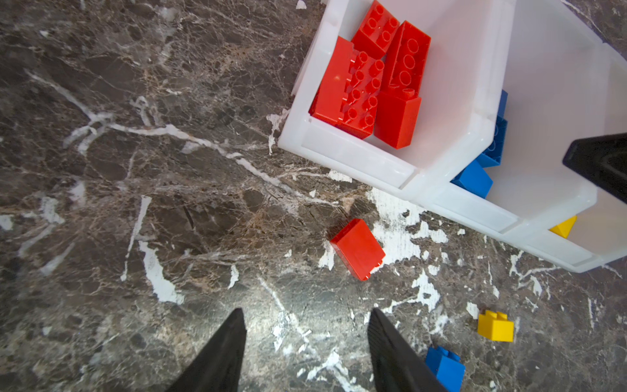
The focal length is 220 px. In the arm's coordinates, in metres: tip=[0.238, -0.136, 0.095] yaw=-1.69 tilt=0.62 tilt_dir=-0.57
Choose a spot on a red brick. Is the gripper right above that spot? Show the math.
Red brick: at (357, 249)
Where the gripper would land: (270, 272)
Error right in the image ≈ 0.071 m
Error up in the image ≈ 0.016 m
Image right, in the arm's axes = (cos(yaw), sin(yaw)) = (cos(-1.69), sin(-1.69)) = (-0.119, -0.993)
Image up, in the arm's axes = (-sin(yaw), cos(yaw)) = (0.993, -0.119)
Move = error right · image right + error up · image up = 0.071 · (-0.119, -0.993) + 0.016 · (0.993, -0.119) = (0.007, -0.072) m
New position = tip + move = (0.238, -0.136) + (0.007, -0.072) = (0.245, -0.208) m
Distance to move = √(0.007² + (-0.072)²) = 0.072 m
Lined up (within 0.02 m)? 0.072 ≥ 0.02, so no
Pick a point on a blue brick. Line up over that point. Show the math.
Blue brick: at (444, 368)
Where the gripper would land: (270, 272)
Error right in the image ≈ 0.161 m
Error up in the image ≈ -0.092 m
Image right, in the arm's axes = (cos(yaw), sin(yaw)) = (cos(-1.69), sin(-1.69)) = (-0.119, -0.993)
Image up, in the arm's axes = (-sin(yaw), cos(yaw)) = (0.993, -0.119)
Move = error right · image right + error up · image up = 0.161 · (-0.119, -0.993) + (-0.092) · (0.993, -0.119) = (-0.111, -0.149) m
New position = tip + move = (0.238, -0.136) + (-0.111, -0.149) = (0.127, -0.285) m
Distance to move = √((-0.111)² + (-0.149)²) = 0.186 m
Lined up already (within 0.02 m)? 0.186 ≥ 0.02, so no
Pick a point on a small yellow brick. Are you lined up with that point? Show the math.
Small yellow brick: at (495, 327)
Where the gripper would land: (270, 272)
Error right in the image ≈ 0.230 m
Error up in the image ≈ -0.066 m
Image right, in the arm's axes = (cos(yaw), sin(yaw)) = (cos(-1.69), sin(-1.69)) = (-0.119, -0.993)
Image up, in the arm's axes = (-sin(yaw), cos(yaw)) = (0.993, -0.119)
Move = error right · image right + error up · image up = 0.230 · (-0.119, -0.993) + (-0.066) · (0.993, -0.119) = (-0.093, -0.221) m
New position = tip + move = (0.238, -0.136) + (-0.093, -0.221) = (0.145, -0.357) m
Distance to move = √((-0.093)² + (-0.221)²) = 0.240 m
Lined up (within 0.02 m)? 0.240 ≥ 0.02, so no
